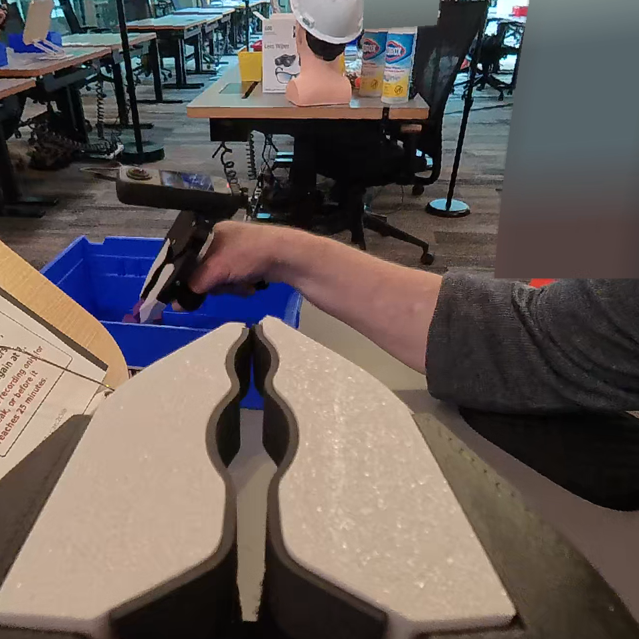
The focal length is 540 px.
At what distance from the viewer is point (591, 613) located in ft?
0.213

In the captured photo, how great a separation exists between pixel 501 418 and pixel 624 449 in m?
0.105

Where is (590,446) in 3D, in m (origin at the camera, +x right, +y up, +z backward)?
(0.242, -0.120, -0.520)

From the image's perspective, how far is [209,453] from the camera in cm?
8.3

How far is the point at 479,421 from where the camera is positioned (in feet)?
1.878

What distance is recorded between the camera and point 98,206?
3275 millimetres

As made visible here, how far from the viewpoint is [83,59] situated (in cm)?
333.9

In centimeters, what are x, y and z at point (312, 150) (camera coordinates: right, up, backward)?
(-4.1, 54.9, -186.9)

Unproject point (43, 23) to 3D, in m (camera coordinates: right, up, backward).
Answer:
(-1.659, 1.740, -3.190)

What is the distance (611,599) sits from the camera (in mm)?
67

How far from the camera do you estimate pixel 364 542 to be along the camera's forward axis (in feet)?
0.231

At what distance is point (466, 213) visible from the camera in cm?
330.3

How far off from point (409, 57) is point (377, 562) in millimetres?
1880

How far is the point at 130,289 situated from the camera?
2.321 ft
